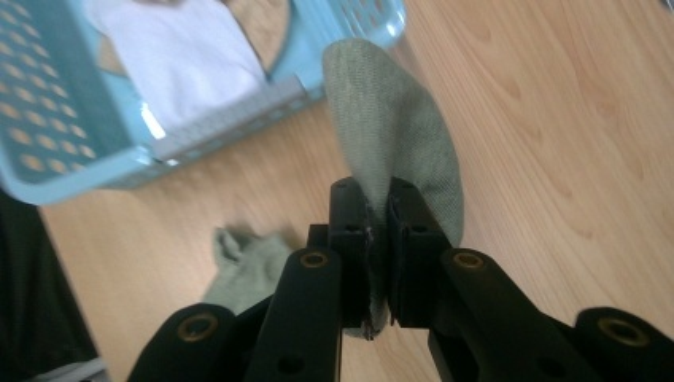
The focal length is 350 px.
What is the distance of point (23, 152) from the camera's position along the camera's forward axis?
0.567ft

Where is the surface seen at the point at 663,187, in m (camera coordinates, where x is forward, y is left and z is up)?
(0.263, -0.251, 0.003)

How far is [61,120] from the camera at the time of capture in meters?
0.211

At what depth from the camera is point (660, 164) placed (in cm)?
26.5

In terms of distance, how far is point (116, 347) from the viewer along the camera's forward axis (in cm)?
23.5

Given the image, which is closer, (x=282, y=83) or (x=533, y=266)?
(x=282, y=83)

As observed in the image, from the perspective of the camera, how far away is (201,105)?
226 millimetres

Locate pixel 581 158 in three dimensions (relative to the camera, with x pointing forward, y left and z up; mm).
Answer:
(262, -187, 25)

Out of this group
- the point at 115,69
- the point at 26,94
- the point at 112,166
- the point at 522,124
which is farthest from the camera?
the point at 522,124

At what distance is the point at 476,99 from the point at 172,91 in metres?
0.215

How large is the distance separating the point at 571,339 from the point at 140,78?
0.836ft

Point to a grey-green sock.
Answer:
(398,136)

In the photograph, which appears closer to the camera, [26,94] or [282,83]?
[282,83]

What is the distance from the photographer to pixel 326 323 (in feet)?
0.180

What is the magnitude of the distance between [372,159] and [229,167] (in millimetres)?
181

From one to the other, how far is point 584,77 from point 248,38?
25.7cm

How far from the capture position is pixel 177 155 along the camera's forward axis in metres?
0.170

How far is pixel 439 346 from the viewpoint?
0.072m
